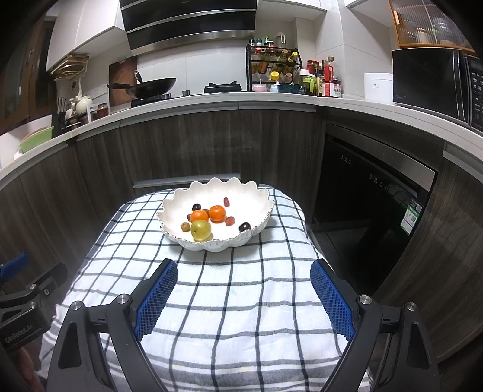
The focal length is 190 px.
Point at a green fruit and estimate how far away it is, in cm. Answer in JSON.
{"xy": [200, 228], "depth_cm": 39.9}
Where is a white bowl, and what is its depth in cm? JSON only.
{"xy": [250, 204], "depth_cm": 51.5}
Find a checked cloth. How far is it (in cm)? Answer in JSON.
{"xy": [244, 320], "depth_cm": 25.6}
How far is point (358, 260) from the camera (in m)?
0.584
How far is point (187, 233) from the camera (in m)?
0.442
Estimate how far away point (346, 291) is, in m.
0.072
